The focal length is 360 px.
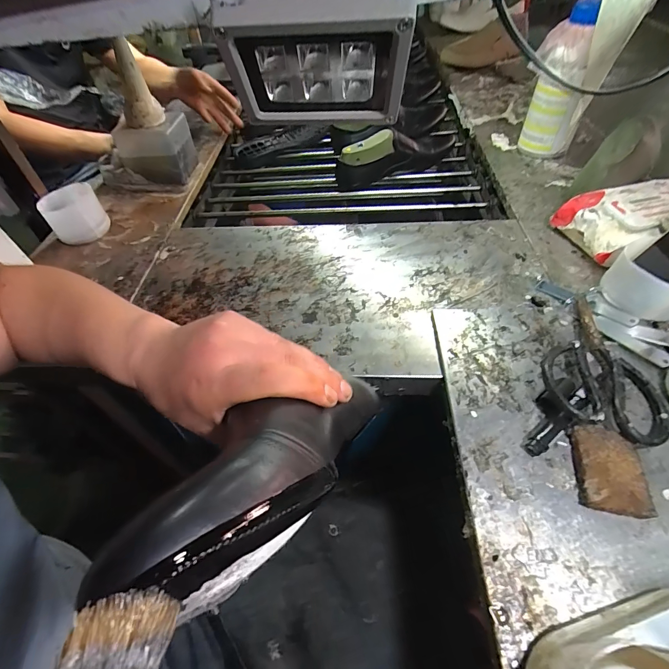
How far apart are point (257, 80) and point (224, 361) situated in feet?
0.649

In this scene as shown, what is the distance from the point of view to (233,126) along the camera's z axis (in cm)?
93.9

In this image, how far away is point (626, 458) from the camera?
0.336m

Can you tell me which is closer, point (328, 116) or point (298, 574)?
point (328, 116)

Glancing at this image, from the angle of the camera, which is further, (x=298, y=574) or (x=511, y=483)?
(x=298, y=574)

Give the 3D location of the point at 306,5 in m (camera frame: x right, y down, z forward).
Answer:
(-0.019, -0.209, 0.220)

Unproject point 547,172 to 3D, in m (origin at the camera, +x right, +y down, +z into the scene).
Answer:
(0.383, -0.297, 0.674)

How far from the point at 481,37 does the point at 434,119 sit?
0.409m

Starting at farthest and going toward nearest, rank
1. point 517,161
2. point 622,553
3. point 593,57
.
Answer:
1. point 517,161
2. point 593,57
3. point 622,553

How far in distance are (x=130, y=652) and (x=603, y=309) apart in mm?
554

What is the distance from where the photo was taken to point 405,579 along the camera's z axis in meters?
0.472

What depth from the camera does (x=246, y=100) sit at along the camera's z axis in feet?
0.804

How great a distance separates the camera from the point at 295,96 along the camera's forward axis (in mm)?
264

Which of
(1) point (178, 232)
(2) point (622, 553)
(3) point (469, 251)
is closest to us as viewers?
(2) point (622, 553)

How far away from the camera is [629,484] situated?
323 millimetres

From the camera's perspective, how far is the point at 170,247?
0.582 meters

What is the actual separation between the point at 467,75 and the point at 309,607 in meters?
1.295

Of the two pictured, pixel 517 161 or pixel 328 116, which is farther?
pixel 517 161

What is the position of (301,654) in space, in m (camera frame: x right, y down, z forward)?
(-0.033, 0.300, 0.345)

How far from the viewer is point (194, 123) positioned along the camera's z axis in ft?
3.088

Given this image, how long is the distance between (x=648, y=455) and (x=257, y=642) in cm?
39.9

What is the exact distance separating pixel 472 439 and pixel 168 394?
282mm

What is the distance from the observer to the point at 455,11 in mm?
1343
